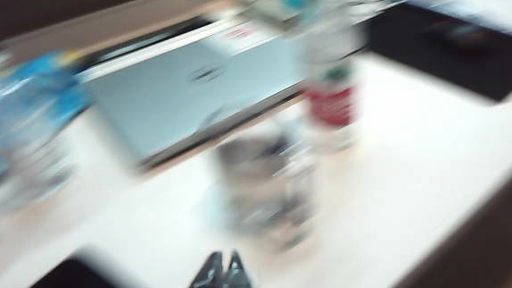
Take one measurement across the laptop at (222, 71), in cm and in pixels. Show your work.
True size ≈ 30.7 cm
Edge pixels: (108, 123), (292, 41)
Size in the image = sqrt((292 - 108)^2 + (123 - 41)^2) = 201 px
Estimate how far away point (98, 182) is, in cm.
46.0
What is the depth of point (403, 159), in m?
0.45
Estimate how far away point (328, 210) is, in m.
0.40
